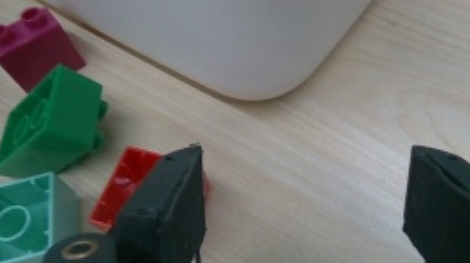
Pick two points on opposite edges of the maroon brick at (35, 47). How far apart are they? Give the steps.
Physical size ~ 3.1 cm
Opposite edges: (0, 65), (65, 33)
Size in pixels = sqrt((65 - 0)**2 + (65 - 33)**2) = 72 px
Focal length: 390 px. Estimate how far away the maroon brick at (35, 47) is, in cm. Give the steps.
Depth = focal length * physical size / size in pixels = 390 * 3.1 / 72 = 16.8 cm
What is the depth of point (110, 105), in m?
0.189
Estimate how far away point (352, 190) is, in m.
0.163
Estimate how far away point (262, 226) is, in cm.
15.6
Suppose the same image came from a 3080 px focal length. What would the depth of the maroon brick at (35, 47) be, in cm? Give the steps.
Depth = focal length * physical size / size in pixels = 3080 * 3.1 / 72 = 132.6 cm
